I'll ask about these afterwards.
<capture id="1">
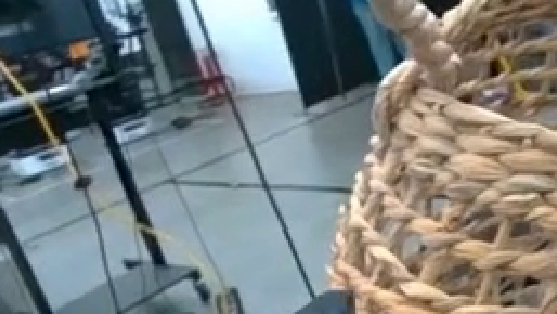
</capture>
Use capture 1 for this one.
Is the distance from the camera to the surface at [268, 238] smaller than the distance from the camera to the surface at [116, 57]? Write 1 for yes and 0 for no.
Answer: 0
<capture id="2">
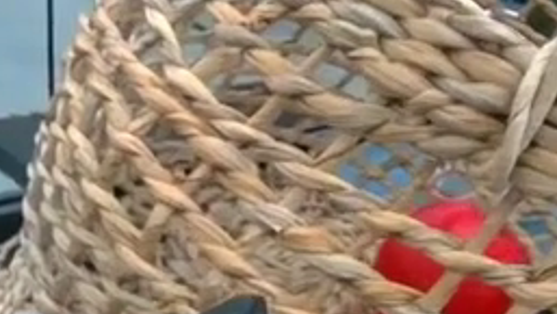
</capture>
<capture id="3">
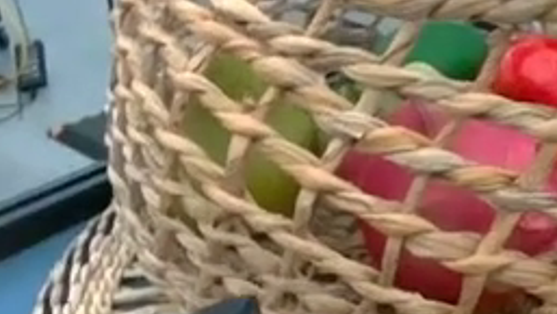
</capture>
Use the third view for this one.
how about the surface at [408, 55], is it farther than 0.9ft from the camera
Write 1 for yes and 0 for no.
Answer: 0
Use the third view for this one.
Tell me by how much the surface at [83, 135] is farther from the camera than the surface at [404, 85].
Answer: 7.2ft.
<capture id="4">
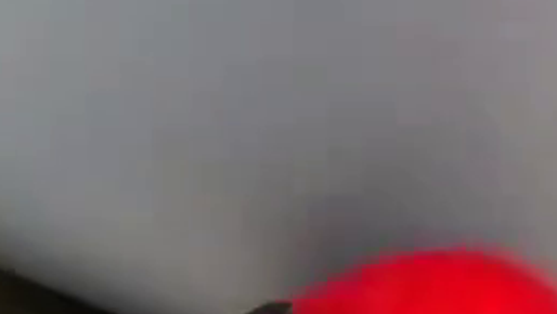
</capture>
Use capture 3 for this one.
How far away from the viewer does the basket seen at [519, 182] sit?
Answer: 0.6ft.
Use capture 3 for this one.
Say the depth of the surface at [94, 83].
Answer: 9.3ft.
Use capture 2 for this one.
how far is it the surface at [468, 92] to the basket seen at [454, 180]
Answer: 0.1ft.
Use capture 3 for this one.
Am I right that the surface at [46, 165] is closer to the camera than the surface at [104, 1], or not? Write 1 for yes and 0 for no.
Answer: 1
